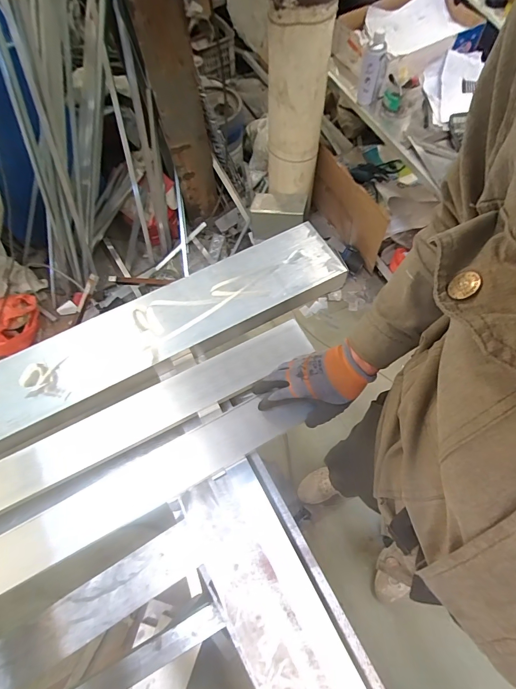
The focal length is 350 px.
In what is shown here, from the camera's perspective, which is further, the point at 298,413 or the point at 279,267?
the point at 279,267

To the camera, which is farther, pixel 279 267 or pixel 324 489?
pixel 324 489

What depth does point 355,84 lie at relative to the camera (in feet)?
4.097

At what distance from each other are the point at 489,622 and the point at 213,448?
0.414 metres

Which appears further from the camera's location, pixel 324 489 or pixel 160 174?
pixel 160 174

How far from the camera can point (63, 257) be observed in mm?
1523

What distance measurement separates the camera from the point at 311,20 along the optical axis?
1061 millimetres

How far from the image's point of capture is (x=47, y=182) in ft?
4.364

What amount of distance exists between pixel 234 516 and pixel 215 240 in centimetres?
140.8

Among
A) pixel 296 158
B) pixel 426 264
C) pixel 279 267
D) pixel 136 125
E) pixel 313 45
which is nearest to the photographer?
pixel 426 264

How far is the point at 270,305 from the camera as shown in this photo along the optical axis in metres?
0.673

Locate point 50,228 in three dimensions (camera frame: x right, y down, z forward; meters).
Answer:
(-0.824, -0.449, 1.430)

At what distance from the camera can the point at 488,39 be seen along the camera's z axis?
127.9 centimetres

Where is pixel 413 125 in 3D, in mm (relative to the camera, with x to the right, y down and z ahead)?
(518, -719, 1223)

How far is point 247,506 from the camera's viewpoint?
1.824ft

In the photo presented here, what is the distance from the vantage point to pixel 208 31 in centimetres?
190.4

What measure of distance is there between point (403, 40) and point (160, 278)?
1261 mm

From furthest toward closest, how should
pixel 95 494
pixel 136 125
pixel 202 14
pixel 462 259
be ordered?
pixel 202 14
pixel 136 125
pixel 95 494
pixel 462 259

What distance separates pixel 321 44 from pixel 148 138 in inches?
31.96

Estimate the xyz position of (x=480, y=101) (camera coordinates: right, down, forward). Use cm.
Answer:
(16.6, -17.9, 27.5)

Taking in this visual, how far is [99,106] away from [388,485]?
1890 mm

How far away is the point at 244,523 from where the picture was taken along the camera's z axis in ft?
1.788

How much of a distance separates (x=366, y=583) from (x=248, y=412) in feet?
3.221
